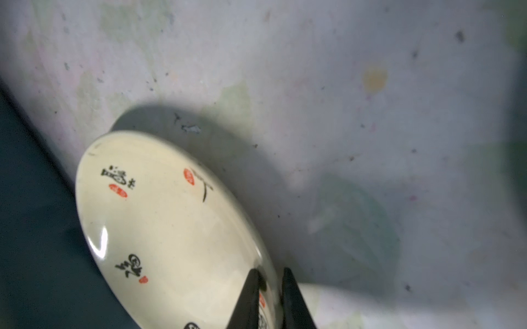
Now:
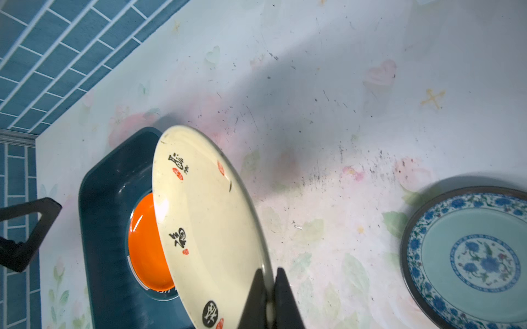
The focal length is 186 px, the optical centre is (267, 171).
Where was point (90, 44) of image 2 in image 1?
out of view
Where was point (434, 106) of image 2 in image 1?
out of view
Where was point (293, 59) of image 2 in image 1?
out of view
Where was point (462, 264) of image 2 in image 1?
out of view
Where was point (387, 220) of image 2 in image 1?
out of view
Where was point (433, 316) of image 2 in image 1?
out of view
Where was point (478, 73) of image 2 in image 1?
out of view
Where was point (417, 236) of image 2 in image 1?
out of view
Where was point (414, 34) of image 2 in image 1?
out of view
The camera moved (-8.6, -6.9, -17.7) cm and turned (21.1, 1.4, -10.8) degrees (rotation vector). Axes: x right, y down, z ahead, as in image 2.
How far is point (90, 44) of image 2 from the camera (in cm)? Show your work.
In image 1: out of view, so can't triangulate
Estimated depth ≈ 45.2 cm
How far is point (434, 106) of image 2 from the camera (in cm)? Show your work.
In image 1: out of view, so can't triangulate
Estimated depth ≈ 22.6 cm
